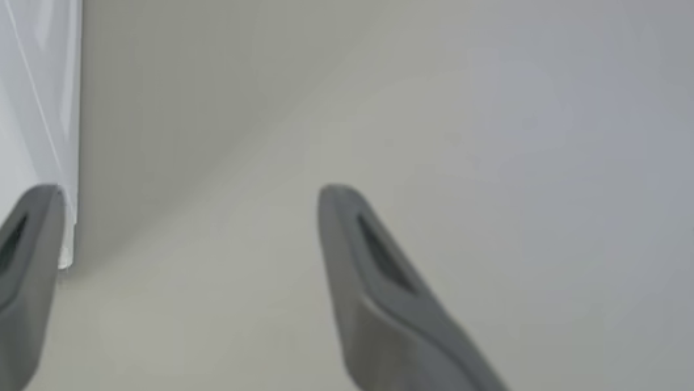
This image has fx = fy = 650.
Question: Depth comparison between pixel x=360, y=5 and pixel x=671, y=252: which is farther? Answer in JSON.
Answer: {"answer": "pixel x=360, y=5"}

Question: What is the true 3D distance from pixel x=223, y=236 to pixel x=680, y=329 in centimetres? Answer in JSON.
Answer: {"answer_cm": 37.1}

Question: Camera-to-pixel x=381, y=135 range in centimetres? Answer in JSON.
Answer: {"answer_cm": 66.2}

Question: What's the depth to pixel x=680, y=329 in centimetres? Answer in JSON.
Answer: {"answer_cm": 58.9}

